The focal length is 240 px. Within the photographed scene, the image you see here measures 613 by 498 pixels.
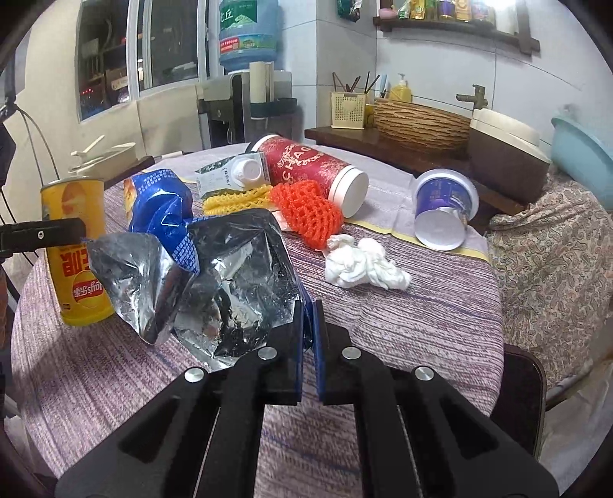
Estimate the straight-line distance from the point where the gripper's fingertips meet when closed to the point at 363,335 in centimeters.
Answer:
6.8

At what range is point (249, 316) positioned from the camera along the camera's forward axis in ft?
0.388

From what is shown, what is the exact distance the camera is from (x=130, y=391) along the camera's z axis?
0.383ft

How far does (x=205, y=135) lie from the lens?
3.288 feet

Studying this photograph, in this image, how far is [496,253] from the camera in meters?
0.462

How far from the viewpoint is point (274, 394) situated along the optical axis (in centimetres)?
6.3

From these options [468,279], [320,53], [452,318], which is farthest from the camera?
[320,53]

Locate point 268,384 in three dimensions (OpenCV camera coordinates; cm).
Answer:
(-1.3, 4.4, 6.6)

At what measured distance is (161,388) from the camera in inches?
4.95

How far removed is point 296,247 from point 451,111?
965 millimetres

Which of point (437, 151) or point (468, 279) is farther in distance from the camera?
point (437, 151)

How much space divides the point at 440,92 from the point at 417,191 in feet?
2.816

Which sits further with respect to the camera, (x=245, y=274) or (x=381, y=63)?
(x=381, y=63)

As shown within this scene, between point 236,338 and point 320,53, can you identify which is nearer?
point 236,338

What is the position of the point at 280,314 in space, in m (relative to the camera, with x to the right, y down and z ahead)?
(-0.014, 0.036, 0.122)

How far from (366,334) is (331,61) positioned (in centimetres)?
98.0

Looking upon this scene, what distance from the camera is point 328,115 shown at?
860 millimetres

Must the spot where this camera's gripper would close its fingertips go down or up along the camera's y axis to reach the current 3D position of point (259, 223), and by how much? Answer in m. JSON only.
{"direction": "up", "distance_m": 0.051}

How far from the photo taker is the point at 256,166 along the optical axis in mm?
256

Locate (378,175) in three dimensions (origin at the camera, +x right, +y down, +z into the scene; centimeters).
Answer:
(13.3, -13.5, 41.2)

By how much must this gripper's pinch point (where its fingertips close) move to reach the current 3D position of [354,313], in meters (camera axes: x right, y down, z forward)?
(0.037, 0.018, 0.057)

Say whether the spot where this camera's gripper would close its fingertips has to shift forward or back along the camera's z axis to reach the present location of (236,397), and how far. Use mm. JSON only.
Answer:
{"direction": "back", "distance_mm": 73}

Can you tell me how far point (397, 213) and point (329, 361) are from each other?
0.896 ft

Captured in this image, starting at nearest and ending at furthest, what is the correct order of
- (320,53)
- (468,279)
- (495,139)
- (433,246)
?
(468,279), (433,246), (495,139), (320,53)

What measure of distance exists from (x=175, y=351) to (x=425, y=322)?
8.13 inches

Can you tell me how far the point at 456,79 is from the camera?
0.630m

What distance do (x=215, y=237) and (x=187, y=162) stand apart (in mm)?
485
